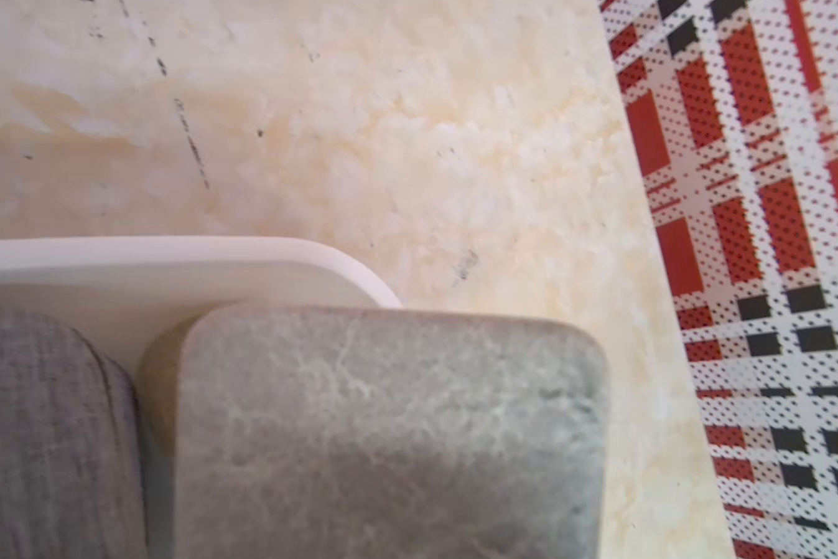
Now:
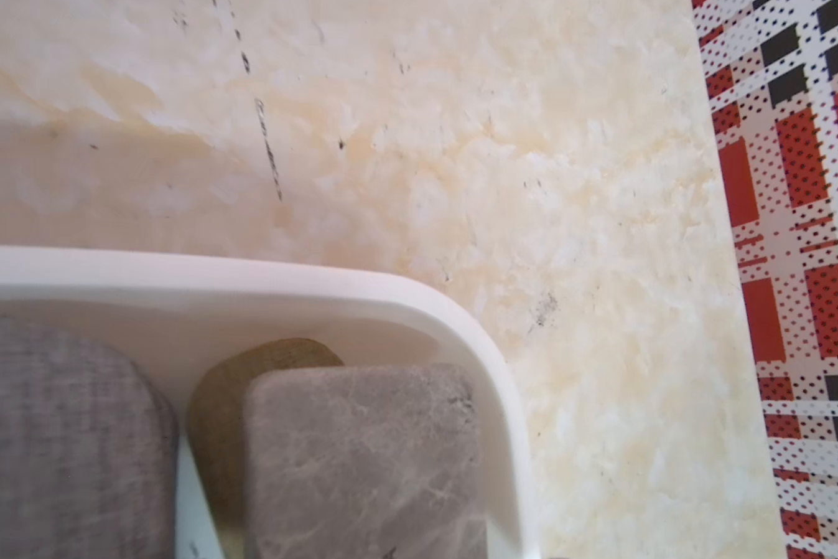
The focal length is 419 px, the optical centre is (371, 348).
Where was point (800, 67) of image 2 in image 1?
[690, 19]
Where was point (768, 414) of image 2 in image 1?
[694, 342]
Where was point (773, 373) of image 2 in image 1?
[695, 304]
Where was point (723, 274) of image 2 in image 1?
[636, 217]
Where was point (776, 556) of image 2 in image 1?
[701, 464]
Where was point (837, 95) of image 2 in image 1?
[723, 42]
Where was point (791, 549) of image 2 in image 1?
[721, 459]
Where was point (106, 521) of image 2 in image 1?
[62, 448]
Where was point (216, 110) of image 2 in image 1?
[138, 112]
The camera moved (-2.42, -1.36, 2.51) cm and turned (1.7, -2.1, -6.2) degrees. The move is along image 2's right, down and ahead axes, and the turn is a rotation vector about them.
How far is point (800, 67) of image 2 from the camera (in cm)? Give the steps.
Same point in image 1: (690, 19)
Lens distortion: small, but non-square pixels can throw off triangulation
Depth by eye ≈ 31.9 cm
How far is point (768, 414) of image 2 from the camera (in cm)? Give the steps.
Same point in image 1: (694, 342)
Lens distortion: small
With the camera's turn undone = (694, 342) rotated by (-1.7, 2.1, 6.2) degrees = (718, 391)
Shift in x = 718 − 768 = -50 px
Pixels from centre = 718 − 371 = 347 px
Depth = (focal length × move right − pixels from centre × move ahead) / shift = (419 × (-2.42) − 347 × 2.51) / (-50) = (-1013.98 − 870.97) / (-50) = -1884.95 / (-50) = 37.7 cm
